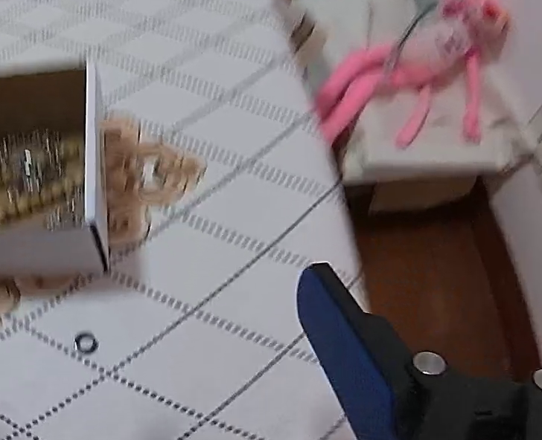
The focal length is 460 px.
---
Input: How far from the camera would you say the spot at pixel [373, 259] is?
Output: Around 0.815 m.
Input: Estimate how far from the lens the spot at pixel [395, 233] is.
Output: Around 0.848 m.
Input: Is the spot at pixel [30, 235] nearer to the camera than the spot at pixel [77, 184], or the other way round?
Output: The spot at pixel [30, 235].
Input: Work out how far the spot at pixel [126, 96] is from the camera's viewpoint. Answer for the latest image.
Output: Around 0.340 m.
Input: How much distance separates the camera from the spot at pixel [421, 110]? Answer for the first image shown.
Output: Around 0.744 m.
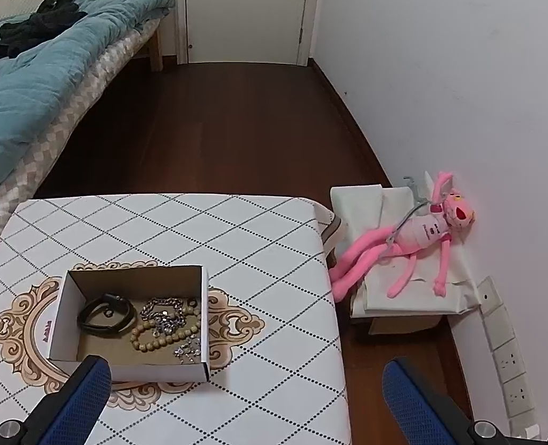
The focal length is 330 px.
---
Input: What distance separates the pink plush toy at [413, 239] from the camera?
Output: Around 0.814 m.
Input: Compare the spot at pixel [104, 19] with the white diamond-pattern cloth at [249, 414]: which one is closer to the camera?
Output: The white diamond-pattern cloth at [249, 414].
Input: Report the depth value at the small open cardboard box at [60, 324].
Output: Around 0.301 m.
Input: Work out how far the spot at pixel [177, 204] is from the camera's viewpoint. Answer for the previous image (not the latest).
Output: Around 0.304 m.
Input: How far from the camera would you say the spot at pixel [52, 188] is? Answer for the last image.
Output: Around 1.136 m.
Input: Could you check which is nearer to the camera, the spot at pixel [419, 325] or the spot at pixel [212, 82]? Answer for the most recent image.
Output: The spot at pixel [419, 325].
